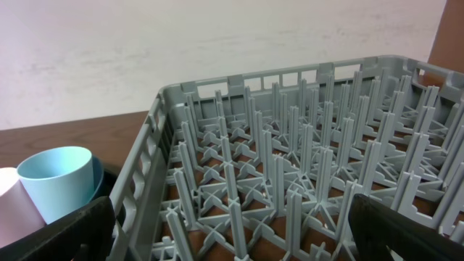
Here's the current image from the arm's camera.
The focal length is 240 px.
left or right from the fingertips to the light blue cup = Left.
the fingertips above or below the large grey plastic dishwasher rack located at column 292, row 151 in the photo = Below.
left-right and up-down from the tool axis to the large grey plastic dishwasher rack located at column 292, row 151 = 9.9 cm right / 12.0 cm down.
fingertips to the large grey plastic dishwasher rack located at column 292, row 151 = 30.3 cm.
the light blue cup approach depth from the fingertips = 14.1 cm.
